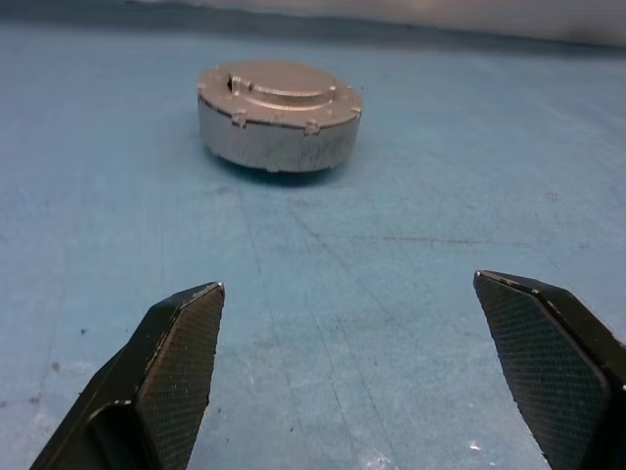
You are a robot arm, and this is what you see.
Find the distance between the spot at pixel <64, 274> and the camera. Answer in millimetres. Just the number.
157
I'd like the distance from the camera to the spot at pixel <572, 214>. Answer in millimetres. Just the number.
259
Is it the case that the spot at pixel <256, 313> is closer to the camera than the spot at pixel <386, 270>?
yes
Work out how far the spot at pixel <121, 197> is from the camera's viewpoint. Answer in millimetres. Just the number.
196
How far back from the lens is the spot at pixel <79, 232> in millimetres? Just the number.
175
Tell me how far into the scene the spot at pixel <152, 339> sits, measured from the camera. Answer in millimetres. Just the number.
71
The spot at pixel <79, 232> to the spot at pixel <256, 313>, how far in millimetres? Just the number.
91
